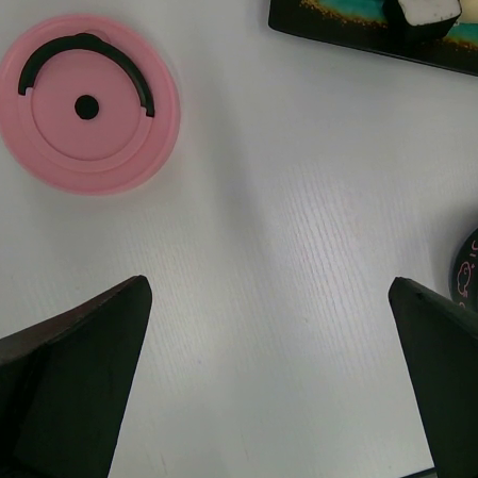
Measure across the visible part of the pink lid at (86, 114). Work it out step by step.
Actual size: about 12.1 cm
Edges: (86, 15), (86, 194)
Size in the image = 194 - 15 = 179 px
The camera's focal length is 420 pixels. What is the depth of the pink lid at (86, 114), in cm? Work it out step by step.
Depth = focal length * actual size / size in the image = 420 * 12.1 / 179 = 28.4 cm
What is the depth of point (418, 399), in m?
0.12
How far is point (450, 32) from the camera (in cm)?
30.4
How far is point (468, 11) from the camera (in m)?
0.29
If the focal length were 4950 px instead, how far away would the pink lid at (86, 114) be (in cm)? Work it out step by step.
Depth = focal length * actual size / size in the image = 4950 * 12.1 / 179 = 334.6 cm
